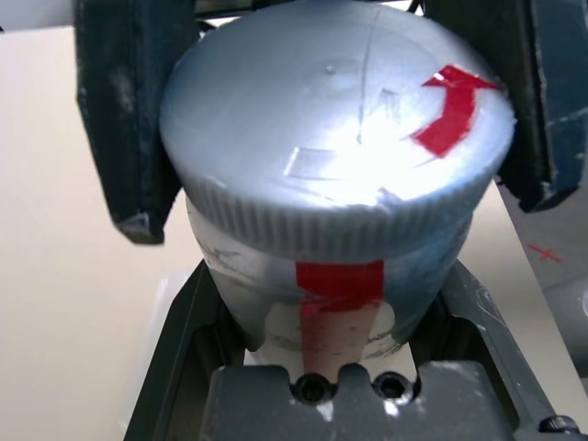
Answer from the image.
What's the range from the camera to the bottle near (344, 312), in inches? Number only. 2.7
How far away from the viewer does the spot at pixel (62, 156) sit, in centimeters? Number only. 39.7
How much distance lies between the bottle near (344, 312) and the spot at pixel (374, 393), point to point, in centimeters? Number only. 1.5
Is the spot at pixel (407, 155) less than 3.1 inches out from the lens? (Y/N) Y
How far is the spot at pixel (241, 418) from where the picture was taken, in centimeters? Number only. 5.7
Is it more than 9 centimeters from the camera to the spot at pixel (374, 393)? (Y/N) N
